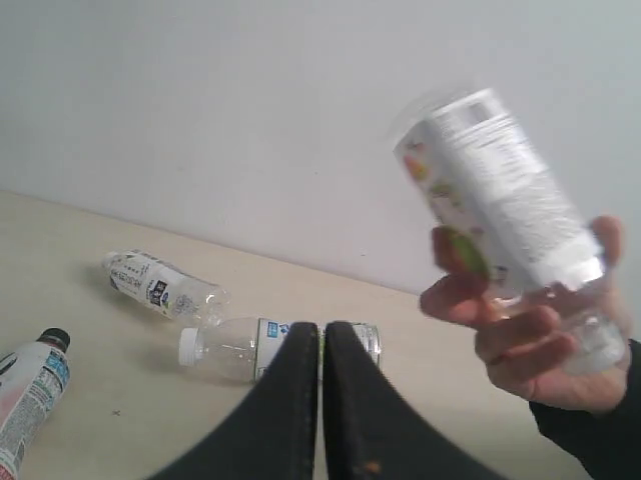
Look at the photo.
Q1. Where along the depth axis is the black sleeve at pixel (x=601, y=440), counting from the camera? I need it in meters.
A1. 0.303

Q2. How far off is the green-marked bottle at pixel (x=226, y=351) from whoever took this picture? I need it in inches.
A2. 22.0

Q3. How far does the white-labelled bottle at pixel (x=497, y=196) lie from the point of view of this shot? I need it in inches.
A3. 8.6

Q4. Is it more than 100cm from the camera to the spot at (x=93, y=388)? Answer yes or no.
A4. no

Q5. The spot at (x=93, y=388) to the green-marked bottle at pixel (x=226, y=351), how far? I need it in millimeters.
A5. 144

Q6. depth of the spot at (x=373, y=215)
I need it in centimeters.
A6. 75.9

